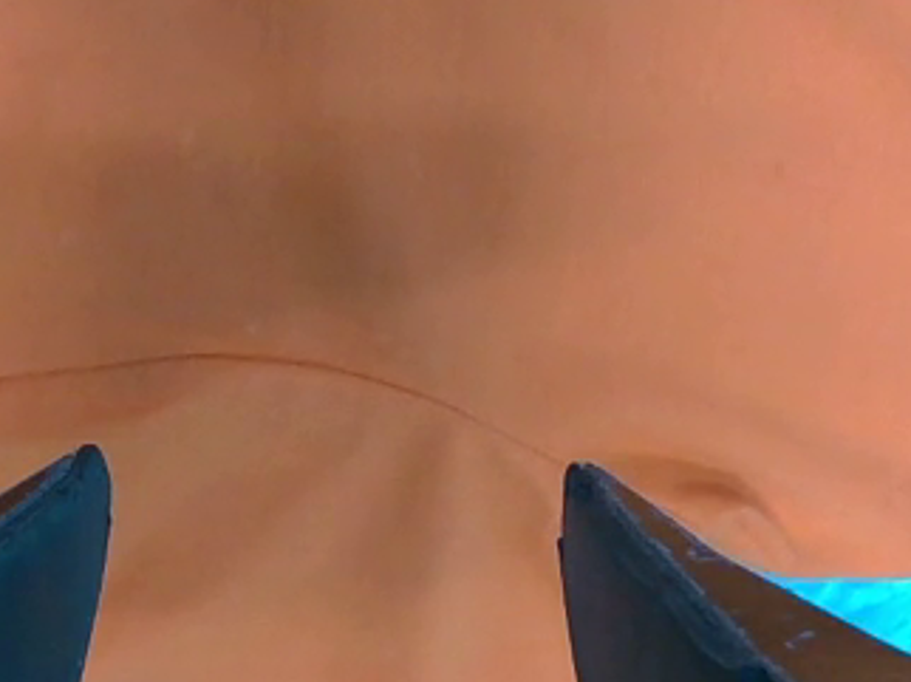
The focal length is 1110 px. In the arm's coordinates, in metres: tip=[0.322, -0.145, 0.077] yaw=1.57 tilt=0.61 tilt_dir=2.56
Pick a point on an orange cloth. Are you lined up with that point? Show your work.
Orange cloth: pixel (380, 91)
Where the gripper would land if lowered straight down: (222, 323)
Error right in the picture ~ 0.031 m
Error up in the picture ~ 0.041 m
Picture right, in the arm's axes = (cos(yaw), sin(yaw)) = (cos(1.57), sin(1.57)) = (0.001, 1.000)
Picture up, in the arm's axes = (-sin(yaw), cos(yaw)) = (-1.000, 0.001)
Move = error right * picture right + error up * picture up = 0.031 * (0.001, 1.000) + 0.041 * (-1.000, 0.001) = (-0.041, 0.031) m
New position = tip + move = (0.322, -0.145) + (-0.041, 0.031) = (0.281, -0.114) m
Length of the move = sqrt((-0.041)**2 + 0.031**2) = 0.051 m
Lined up (within 0.02 m)? 0.051 >= 0.02, so no
